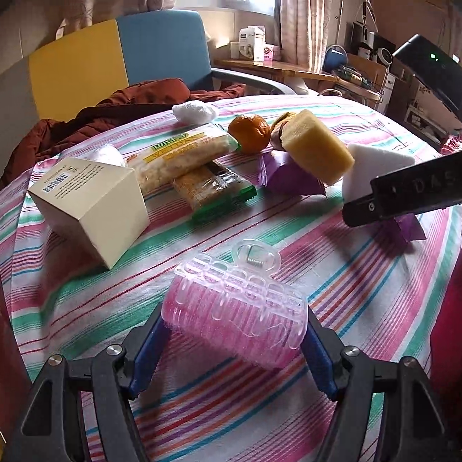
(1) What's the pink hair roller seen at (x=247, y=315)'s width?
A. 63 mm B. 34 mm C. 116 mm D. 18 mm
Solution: A.
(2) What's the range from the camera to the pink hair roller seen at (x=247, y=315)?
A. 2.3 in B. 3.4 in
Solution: B.
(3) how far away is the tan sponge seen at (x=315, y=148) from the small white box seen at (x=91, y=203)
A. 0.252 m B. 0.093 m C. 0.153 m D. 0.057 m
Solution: C.
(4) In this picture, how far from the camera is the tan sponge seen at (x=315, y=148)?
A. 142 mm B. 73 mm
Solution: A.
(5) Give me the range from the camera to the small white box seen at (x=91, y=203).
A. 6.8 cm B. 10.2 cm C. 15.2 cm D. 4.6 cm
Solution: B.
